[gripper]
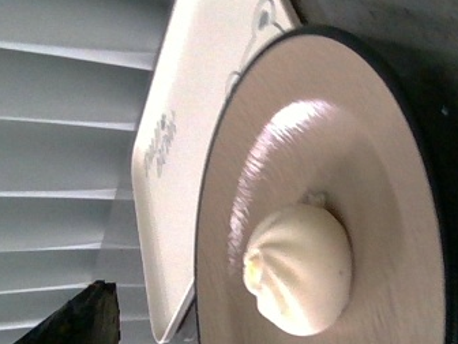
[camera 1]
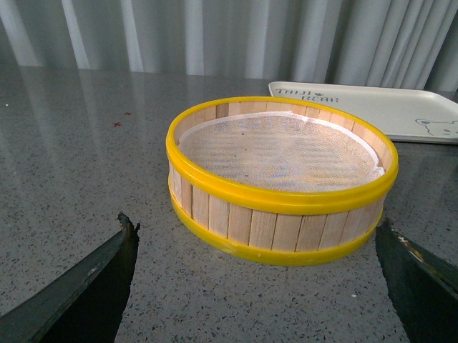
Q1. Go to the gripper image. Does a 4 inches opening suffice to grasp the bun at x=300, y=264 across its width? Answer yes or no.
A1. yes

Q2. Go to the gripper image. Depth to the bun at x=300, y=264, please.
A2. 8.9 inches

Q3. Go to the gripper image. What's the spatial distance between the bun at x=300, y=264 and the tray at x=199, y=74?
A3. 12.6 inches

